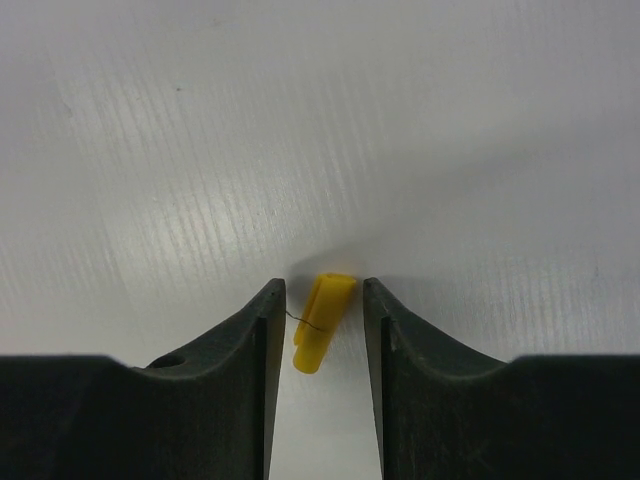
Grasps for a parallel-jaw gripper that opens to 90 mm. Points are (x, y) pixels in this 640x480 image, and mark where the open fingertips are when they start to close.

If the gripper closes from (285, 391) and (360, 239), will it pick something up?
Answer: Yes

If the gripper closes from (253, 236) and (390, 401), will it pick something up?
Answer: No

